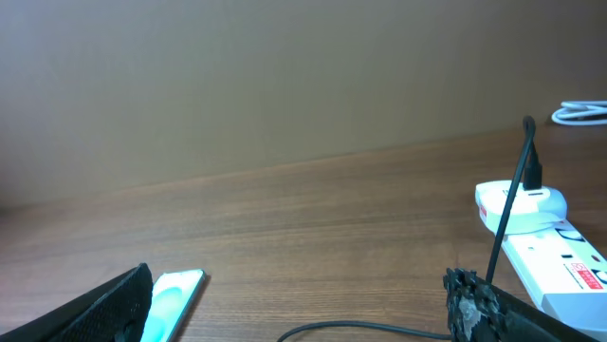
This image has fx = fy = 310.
Q: How much more must the gripper move forward for its fingers to be level with the phone located at <177, 286>?
A: ~21.3 centimeters
Q: Homework: in the wrist camera image, how far above or below the gripper axis is the phone located at <177, 286>?
A: down by 21.7 centimeters
Q: left or right for the phone located at <177, 286>
A: left
